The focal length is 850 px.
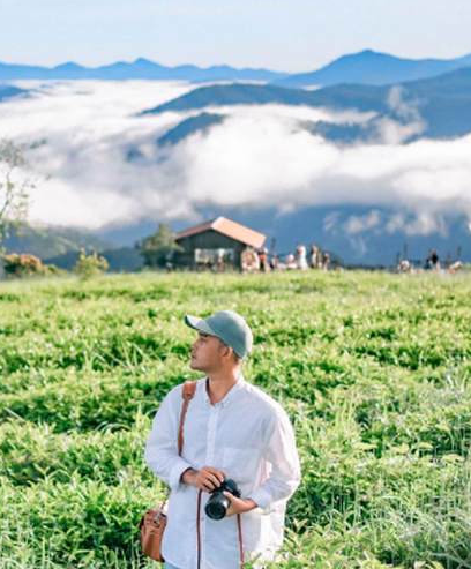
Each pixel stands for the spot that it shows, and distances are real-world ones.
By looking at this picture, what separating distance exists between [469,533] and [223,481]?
2.37 m

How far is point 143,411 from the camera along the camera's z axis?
31.4 ft

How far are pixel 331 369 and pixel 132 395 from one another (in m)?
2.46

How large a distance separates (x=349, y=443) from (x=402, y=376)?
8.70 ft

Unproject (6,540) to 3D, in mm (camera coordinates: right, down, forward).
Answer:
(-1593, 1783, 5875)

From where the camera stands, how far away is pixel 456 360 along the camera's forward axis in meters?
11.1

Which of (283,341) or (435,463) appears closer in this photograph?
(435,463)

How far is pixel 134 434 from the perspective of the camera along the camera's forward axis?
320 inches

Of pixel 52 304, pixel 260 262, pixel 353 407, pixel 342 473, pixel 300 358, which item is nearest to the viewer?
pixel 342 473

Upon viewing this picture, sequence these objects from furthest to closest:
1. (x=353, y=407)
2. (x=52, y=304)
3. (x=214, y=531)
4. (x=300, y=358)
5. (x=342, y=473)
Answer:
(x=52, y=304) > (x=300, y=358) > (x=353, y=407) > (x=342, y=473) > (x=214, y=531)

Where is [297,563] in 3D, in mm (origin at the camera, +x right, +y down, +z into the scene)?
(293, 1328, 4058)

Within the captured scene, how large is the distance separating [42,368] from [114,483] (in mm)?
4298

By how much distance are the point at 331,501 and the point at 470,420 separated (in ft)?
7.20

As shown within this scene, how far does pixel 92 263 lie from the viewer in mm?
51768

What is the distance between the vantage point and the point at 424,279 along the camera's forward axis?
67.0 feet

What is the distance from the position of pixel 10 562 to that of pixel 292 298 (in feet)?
39.6

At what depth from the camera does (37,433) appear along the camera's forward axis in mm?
8414

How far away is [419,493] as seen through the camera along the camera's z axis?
22.1 ft

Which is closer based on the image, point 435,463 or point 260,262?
point 435,463

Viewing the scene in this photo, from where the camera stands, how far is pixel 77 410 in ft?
31.1

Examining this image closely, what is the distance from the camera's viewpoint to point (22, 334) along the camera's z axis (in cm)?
1417

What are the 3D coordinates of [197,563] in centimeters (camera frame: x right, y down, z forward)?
(-19, 139, 422)

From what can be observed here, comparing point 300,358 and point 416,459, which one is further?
point 300,358
